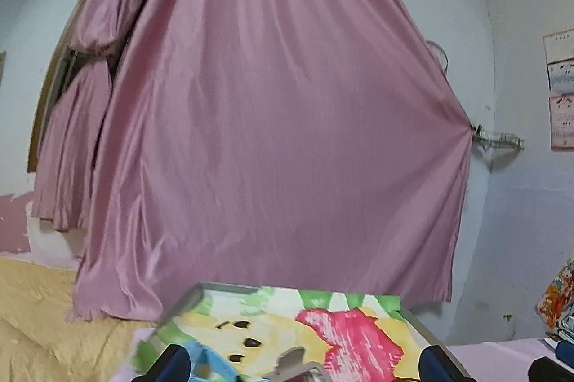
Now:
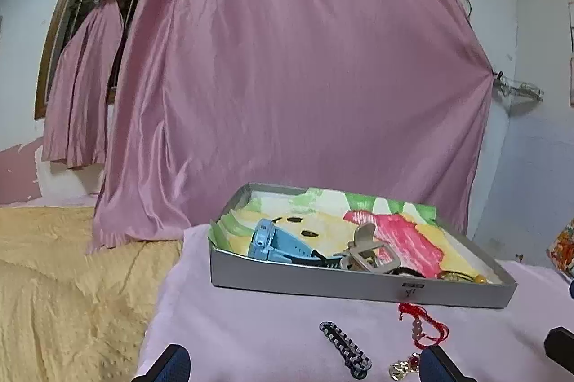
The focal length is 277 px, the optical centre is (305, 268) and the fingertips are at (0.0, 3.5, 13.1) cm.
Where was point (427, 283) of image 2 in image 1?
out of view
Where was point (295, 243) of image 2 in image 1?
[223, 364]
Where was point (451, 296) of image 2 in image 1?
out of view
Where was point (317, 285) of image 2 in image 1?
out of view
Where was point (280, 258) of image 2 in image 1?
out of view
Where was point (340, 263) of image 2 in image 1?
out of view
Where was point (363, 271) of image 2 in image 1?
out of view
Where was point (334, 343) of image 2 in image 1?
out of view
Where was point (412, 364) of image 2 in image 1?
out of view
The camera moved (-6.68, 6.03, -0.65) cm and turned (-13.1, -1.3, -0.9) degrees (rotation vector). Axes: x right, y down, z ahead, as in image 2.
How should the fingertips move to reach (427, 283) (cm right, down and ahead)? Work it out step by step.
Match in image 1: out of view, so can't triangulate
Depth by eye ≈ 24.0 cm
Right of the camera ≈ 11.4 cm
Down from the camera ≈ 1.4 cm
From the fingertips = (right, down, depth) − fingertips = (11.4, 1.4, 24.0) − (0.0, 3.5, 13.1) = (11.4, -2.1, 10.9) cm
If I closed now, would that point be between the fingertips? no
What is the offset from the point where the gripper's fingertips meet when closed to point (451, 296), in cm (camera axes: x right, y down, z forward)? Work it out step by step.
Match in image 1: out of view, so can't triangulate
Depth by eye ≈ 25.6 cm
Right of the camera ≈ 15.0 cm
Down from the camera ≈ 2.8 cm
From the fingertips = (right, down, depth) − fingertips = (15.0, 2.8, 25.6) − (0.0, 3.5, 13.1) = (15.0, -0.7, 12.5) cm
If I closed now, would that point be between the fingertips? no
